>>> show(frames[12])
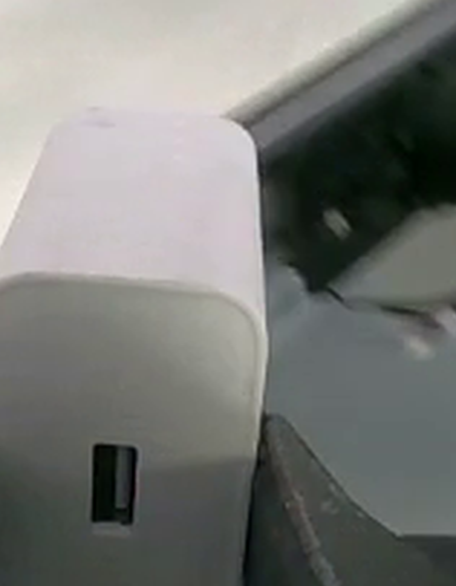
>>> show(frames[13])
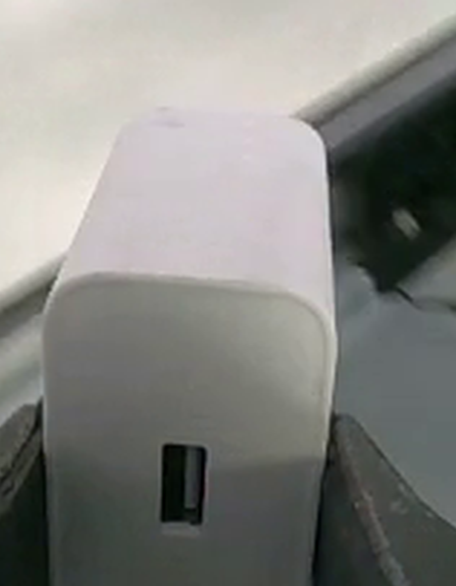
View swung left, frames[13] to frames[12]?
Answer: no
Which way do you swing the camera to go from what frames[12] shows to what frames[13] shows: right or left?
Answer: left
